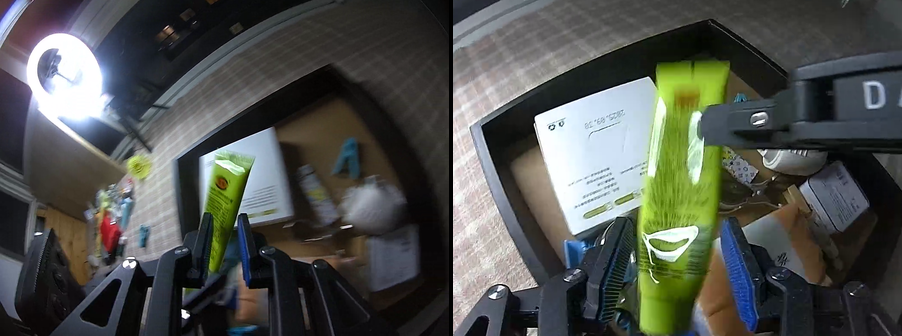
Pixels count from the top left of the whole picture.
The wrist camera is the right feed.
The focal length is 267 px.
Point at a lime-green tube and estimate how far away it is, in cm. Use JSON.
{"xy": [682, 207], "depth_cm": 12.1}
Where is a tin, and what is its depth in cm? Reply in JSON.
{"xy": [836, 199], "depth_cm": 23.7}
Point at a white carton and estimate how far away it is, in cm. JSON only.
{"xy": [596, 155], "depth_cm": 21.3}
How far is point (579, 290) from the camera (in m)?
0.075
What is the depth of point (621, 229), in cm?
11.1
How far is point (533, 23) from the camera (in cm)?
36.5
